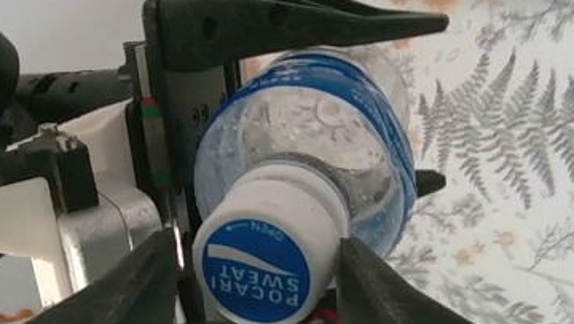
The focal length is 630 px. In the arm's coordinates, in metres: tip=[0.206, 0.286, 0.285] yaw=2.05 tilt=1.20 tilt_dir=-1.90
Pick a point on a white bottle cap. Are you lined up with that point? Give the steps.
White bottle cap: pixel (265, 248)
Spot straight below the gripper: (391, 227)
Error right in the image ≈ 0.022 m, ignoring height (the point only appears left of the landing spot because of the viewpoint)
Error up in the image ≈ 0.005 m, ignoring height (the point only appears below the landing spot because of the viewpoint)
Image right, in the arm's axes = (cos(yaw), sin(yaw)) = (cos(2.05), sin(2.05)) = (-0.461, 0.887)
Image up, in the arm's axes = (-sin(yaw), cos(yaw)) = (-0.887, -0.461)
Move = error right × image right + error up × image up = 0.022 × (-0.461, 0.887) + 0.005 × (-0.887, -0.461) = (-0.015, 0.017) m
Goal = tip + move = (0.206, 0.286) + (-0.015, 0.017) = (0.191, 0.303) m
Length of the move = √((-0.015)² + 0.017²) = 0.023 m
Lined up (within 0.02 m)? 0.023 ≥ 0.02, so no
